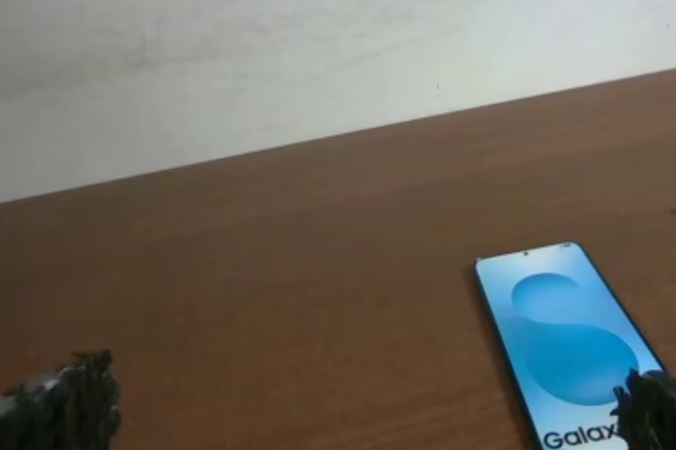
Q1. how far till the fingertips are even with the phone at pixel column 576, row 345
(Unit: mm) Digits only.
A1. 169

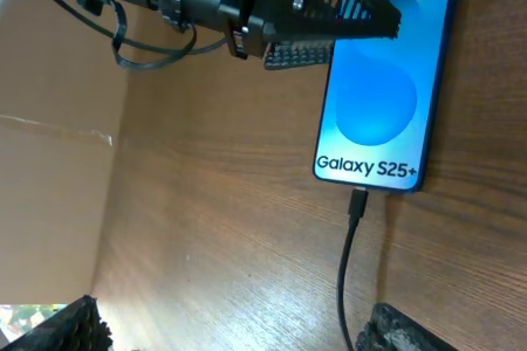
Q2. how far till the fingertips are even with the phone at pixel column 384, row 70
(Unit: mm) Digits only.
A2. 198

